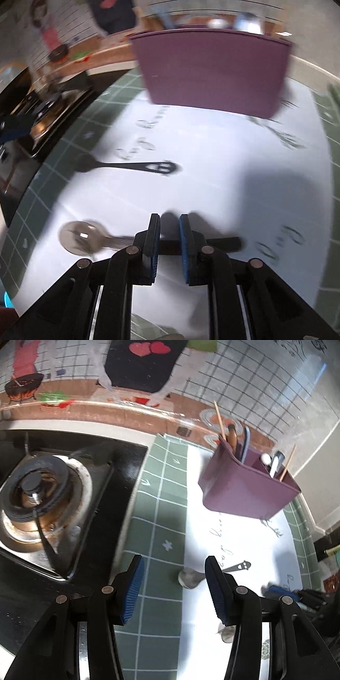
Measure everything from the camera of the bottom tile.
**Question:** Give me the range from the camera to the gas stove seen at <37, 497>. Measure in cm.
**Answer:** approximately 15.5 centimetres

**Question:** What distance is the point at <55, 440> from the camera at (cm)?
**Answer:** approximately 26.1 centimetres

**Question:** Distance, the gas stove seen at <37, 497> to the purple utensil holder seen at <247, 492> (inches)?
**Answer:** approximately 12.0 inches

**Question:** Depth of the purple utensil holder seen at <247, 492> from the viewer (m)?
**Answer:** approximately 0.235 metres

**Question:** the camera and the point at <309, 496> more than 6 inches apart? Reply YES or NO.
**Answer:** YES

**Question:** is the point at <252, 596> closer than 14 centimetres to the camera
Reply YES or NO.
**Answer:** YES

